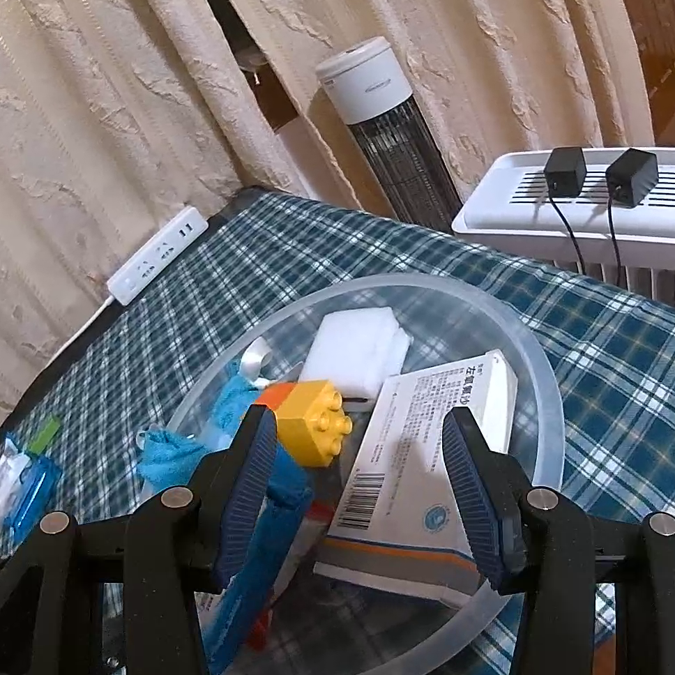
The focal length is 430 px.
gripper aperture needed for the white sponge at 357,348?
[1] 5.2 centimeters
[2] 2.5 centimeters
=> 1
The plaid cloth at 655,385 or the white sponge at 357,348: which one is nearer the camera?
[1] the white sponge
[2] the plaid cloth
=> 2
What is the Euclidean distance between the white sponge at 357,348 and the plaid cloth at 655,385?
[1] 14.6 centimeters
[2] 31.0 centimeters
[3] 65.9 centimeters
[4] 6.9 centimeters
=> 1
